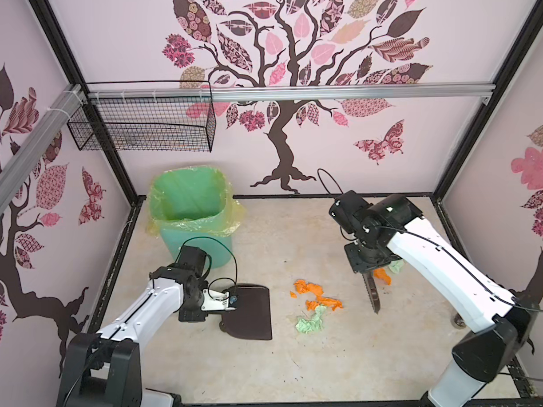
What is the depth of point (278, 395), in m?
0.80
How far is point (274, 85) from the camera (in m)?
0.94
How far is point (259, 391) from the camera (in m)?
0.81
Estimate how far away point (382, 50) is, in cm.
87.3
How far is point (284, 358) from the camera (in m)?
0.86
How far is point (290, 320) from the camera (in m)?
0.93
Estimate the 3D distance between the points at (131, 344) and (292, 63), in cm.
80.1
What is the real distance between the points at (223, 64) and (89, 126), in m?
0.46
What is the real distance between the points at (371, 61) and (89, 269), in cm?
102.9
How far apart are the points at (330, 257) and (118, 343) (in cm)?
74.3
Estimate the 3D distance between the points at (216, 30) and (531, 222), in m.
0.95
